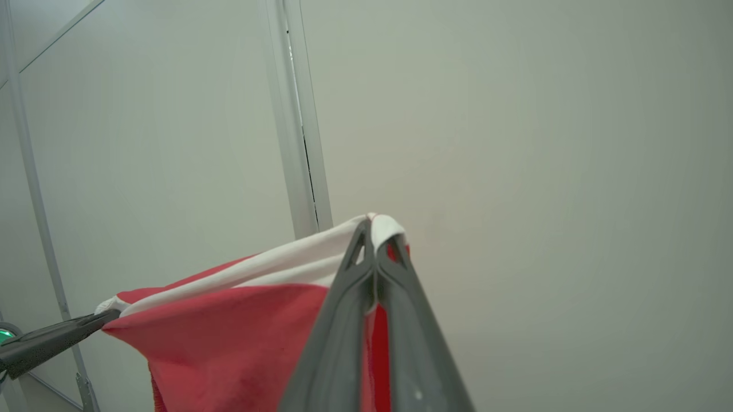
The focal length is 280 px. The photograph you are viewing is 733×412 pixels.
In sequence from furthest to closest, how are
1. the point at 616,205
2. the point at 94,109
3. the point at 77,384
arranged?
the point at 77,384, the point at 94,109, the point at 616,205

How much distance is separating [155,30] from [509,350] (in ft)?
2.75

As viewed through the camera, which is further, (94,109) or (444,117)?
(94,109)

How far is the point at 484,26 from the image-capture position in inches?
13.67

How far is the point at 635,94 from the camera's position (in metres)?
0.30

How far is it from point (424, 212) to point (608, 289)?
0.776 feet

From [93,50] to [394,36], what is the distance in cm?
72.3

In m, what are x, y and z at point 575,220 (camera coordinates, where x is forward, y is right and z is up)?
(0.333, 0.251, -0.019)

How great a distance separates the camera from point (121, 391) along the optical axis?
72.6 cm

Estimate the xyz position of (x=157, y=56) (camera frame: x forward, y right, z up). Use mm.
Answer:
(549, -418, 296)

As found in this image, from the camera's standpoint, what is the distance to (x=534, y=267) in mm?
354

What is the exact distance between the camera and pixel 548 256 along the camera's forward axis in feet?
1.14

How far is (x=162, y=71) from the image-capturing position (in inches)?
21.52

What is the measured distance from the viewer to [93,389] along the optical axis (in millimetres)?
782

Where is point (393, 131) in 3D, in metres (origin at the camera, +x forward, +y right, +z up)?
(0.401, 0.039, 0.104)

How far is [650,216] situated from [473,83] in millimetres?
254

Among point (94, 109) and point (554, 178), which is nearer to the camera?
point (554, 178)

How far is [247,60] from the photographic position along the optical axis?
0.48 m

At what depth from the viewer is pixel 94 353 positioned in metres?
0.75

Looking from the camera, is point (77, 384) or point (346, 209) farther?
point (77, 384)

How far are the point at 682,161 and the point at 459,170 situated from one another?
0.24m

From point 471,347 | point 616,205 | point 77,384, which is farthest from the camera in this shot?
point 77,384

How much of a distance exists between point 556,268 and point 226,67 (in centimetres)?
59.9
